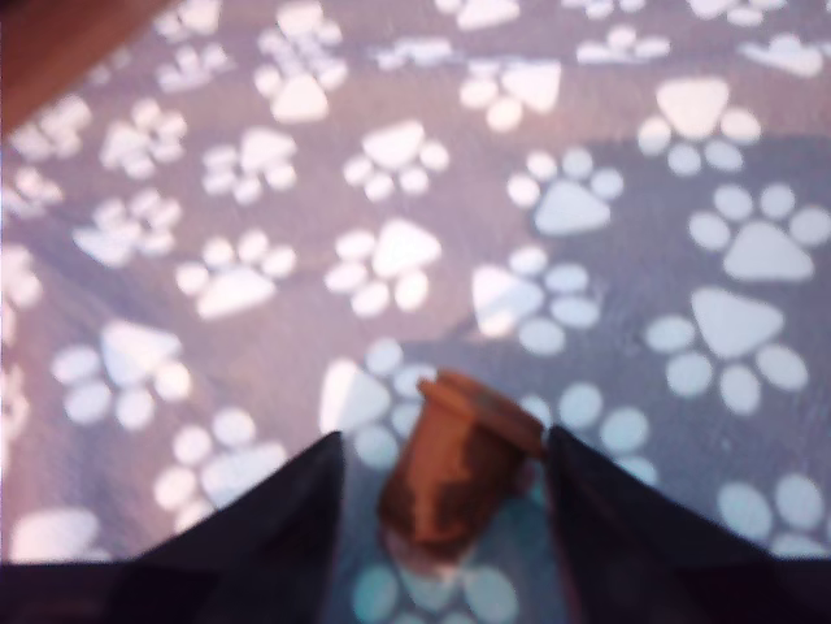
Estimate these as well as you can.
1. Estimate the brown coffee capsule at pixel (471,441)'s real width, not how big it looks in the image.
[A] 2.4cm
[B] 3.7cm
[A] 2.4cm
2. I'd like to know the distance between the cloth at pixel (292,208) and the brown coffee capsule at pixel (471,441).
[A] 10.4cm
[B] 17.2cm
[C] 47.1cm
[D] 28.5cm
[A] 10.4cm
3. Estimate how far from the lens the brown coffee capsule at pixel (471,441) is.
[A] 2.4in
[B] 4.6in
[B] 4.6in
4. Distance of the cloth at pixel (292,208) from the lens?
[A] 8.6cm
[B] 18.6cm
[B] 18.6cm
